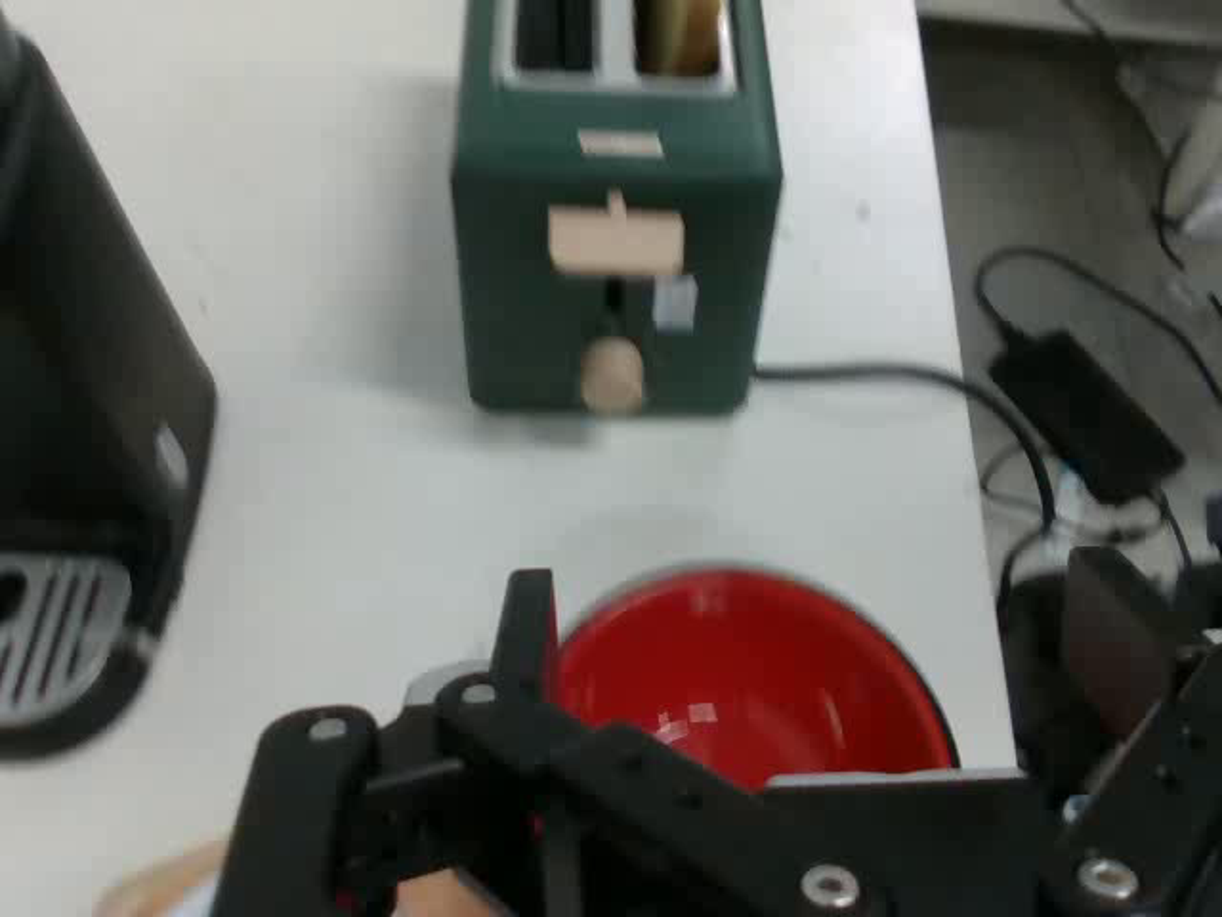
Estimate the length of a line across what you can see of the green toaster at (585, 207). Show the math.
Actual size: about 12.2 cm
Opposite edges: (455, 207), (778, 207)
Size in the image = 778 - 455 = 323 px
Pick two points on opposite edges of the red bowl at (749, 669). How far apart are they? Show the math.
Actual size: about 14.8 cm
Opposite edges: (593, 613), (955, 760)
Size in the image = sqrt((955 - 593)^2 + (760 - 613)^2) = 391 px
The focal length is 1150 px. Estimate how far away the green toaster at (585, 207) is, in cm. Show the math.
Depth = focal length * actual size / size in the image = 1150 * 12.2 / 323 = 43.4 cm
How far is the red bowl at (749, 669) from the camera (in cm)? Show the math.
Depth = focal length * actual size / size in the image = 1150 * 14.8 / 391 = 43.5 cm
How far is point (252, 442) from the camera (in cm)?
54.0
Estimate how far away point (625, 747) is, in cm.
11.7
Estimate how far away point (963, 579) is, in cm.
52.3
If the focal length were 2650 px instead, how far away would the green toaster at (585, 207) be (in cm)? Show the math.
Depth = focal length * actual size / size in the image = 2650 * 12.2 / 323 = 100.1 cm
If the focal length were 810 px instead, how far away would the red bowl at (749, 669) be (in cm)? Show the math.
Depth = focal length * actual size / size in the image = 810 * 14.8 / 391 = 30.7 cm
